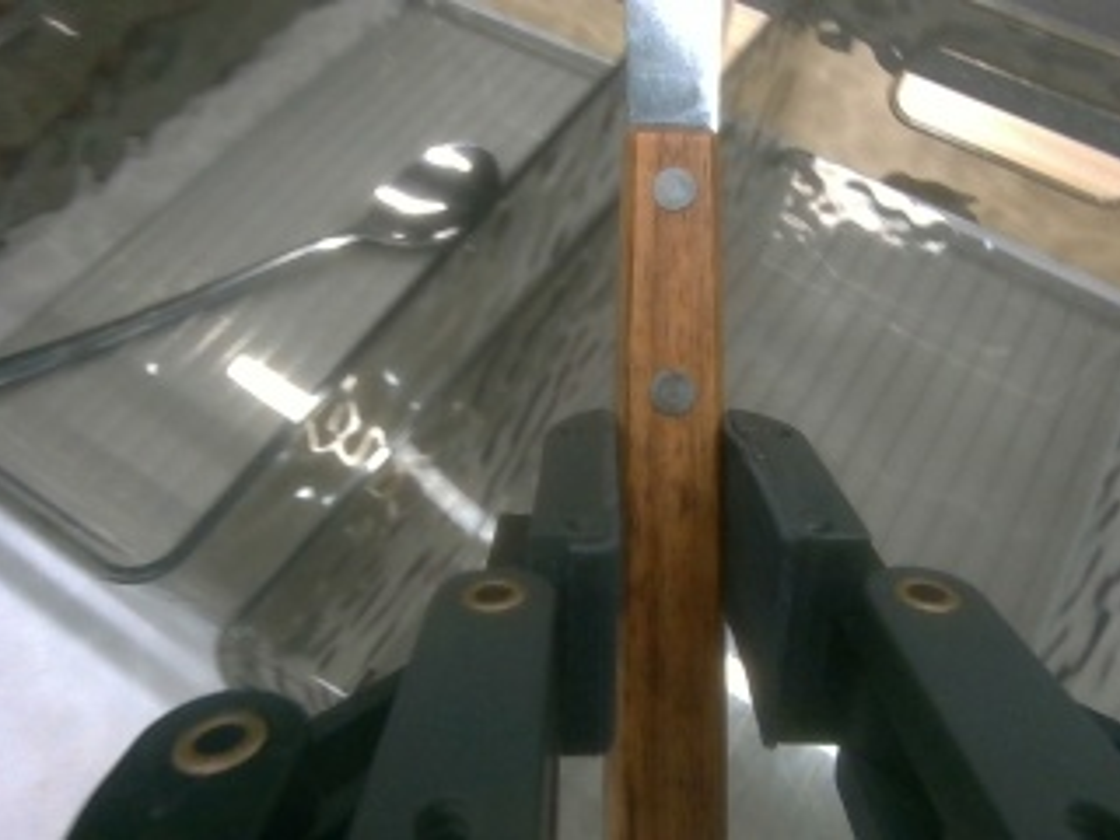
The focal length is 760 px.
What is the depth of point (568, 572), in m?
0.066
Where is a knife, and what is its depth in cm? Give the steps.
Position in the image: (666, 761)
Opposite edges: (621, 420), (719, 420)
Size in the image = 719 - 621 = 98 px
True size ≈ 1.1 cm
Depth = focal length × true size / size in the image = 760 × 1.1 / 98 = 8.5 cm
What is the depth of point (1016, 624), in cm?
21.4
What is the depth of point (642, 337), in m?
0.084
